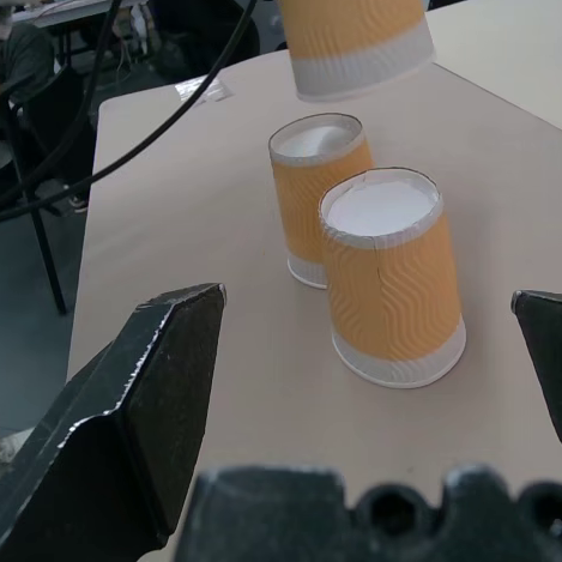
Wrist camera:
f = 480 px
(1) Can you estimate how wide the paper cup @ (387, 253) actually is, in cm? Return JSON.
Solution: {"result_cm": 5.7}
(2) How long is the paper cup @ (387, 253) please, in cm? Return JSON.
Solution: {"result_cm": 10.3}
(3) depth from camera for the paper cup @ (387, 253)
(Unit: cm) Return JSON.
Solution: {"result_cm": 18.6}
